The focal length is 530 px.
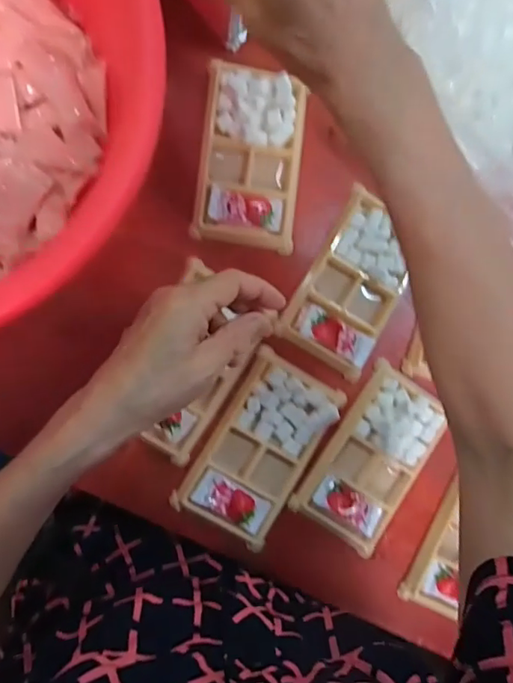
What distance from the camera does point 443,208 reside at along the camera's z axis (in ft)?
0.85

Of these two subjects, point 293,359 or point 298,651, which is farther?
point 293,359

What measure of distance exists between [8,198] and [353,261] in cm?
25.5

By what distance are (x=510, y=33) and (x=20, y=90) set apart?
1.138ft

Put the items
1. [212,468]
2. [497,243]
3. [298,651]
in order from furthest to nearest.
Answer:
[212,468] → [298,651] → [497,243]

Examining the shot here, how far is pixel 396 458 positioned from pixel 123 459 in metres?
0.21

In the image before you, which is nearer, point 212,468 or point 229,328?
point 229,328

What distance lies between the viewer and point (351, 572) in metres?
0.43

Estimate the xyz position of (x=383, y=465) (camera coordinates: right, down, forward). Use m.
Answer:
(0.103, 0.101, 0.428)

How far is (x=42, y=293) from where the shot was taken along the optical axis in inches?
10.97

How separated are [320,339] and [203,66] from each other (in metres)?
0.23

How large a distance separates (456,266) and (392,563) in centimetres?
27.7

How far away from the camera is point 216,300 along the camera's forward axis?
0.968ft

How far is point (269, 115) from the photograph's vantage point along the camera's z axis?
0.40 metres

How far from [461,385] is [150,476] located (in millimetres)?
236

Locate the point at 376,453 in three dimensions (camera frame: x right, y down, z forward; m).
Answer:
(0.097, 0.091, 0.426)

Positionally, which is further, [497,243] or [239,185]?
[239,185]

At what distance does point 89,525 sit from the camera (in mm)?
460

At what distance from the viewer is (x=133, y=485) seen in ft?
1.30

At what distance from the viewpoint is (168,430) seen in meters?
0.39

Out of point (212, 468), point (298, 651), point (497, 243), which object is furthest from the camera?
point (212, 468)

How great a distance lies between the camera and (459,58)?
376 millimetres

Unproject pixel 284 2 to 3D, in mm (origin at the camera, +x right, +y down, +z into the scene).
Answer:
(13, -163, 254)
